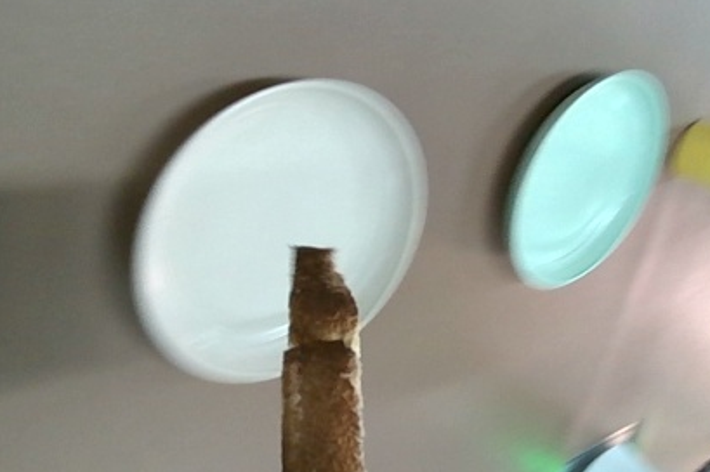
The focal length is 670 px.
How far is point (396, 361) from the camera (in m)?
0.577
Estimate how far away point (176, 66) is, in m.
0.344
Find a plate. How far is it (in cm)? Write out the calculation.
Position in the image: (311, 163)
Edges: (137, 311), (417, 142)
Size in pixels = sqrt((417 - 137)^2 + (311 - 142)^2) = 327 px
Real size: about 20.3 cm
Distance from the camera = focal length * real size / size in pixels = 670 * 20.3 / 327 = 41.6 cm
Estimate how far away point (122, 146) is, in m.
0.346
